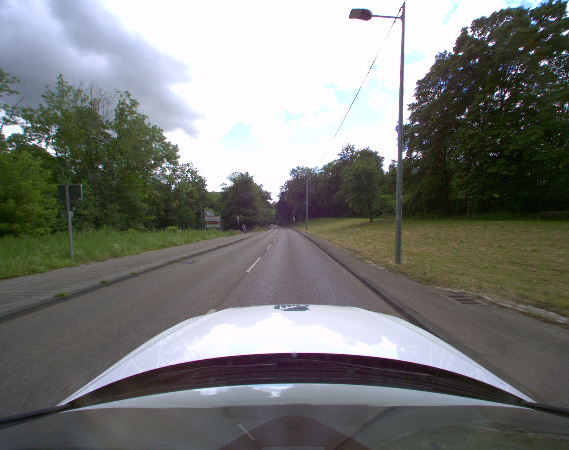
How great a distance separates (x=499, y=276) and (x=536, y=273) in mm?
885

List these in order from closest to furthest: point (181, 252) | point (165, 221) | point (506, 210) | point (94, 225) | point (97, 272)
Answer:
point (97, 272), point (181, 252), point (506, 210), point (94, 225), point (165, 221)

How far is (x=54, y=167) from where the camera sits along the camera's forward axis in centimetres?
2545

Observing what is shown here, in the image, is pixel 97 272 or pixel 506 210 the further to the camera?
pixel 506 210

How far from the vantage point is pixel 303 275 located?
6.33m

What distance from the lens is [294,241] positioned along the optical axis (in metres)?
17.9

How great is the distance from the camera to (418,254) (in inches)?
311

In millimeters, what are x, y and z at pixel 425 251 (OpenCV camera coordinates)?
(5430, 1096, 8435)

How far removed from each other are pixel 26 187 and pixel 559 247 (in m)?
31.1

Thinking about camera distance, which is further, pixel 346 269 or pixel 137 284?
pixel 346 269

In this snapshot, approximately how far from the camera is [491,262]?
6.19 metres

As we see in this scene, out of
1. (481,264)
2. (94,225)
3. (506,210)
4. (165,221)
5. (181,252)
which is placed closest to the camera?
(481,264)

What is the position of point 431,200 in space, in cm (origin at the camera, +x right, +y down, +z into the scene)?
(2110, -342, 3134)

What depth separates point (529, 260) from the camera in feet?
19.5

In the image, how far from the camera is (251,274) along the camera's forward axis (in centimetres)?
651

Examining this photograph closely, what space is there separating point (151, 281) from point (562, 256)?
11.4 m

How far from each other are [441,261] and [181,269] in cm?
858

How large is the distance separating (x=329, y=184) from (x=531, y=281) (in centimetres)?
6473

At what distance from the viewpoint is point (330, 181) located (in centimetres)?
7108

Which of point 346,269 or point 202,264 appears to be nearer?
point 346,269

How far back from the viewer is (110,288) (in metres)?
5.30

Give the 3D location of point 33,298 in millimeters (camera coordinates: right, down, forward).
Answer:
(-5106, 1481, 4256)

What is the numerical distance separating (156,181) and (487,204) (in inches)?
1944
